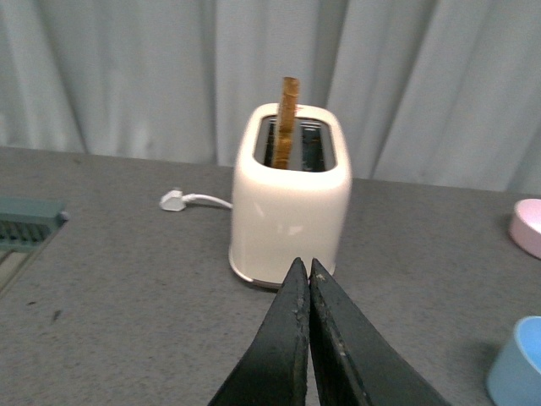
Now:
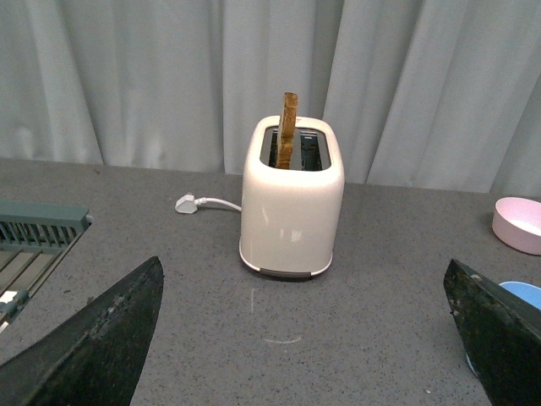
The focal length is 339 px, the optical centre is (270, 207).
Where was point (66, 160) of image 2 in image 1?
[43, 147]
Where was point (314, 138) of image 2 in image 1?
[317, 130]
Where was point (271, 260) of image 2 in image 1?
[265, 270]
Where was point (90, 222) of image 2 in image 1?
[65, 220]
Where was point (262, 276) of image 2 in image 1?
[255, 287]
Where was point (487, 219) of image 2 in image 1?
[504, 222]
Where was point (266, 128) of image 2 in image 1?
[262, 119]
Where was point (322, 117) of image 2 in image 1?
[326, 105]
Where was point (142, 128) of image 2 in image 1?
[127, 114]
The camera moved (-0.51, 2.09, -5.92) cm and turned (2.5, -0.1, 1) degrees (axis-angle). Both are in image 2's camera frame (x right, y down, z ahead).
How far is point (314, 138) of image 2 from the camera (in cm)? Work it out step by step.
Same point in image 1: (317, 130)
Lens distortion: small
Corrected for the turn = (317, 130) rotated by (-2.5, 0.1, -1) degrees = (316, 145)
Disparity in y = 145 - 138 = 7 px, too small to triangulate
Depth ≈ 51.2 cm
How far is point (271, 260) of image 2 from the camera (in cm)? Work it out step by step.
Same point in image 1: (265, 270)
Lens distortion: small
Corrected for the turn = (265, 270) rotated by (-2.5, 0.1, -1) degrees = (267, 286)
Disparity in y = 286 - 260 = 26 px
Pixels from centre = 286 - 207 = 79 px
Depth = (focal length × move down - pixels from centre × move ahead) / disparity = (339 × 2.09 - 79 × (-5.92)) / 26 = (708.51 - (-467.68)) / 26 = 1176.19 / 26 = 45.2 cm
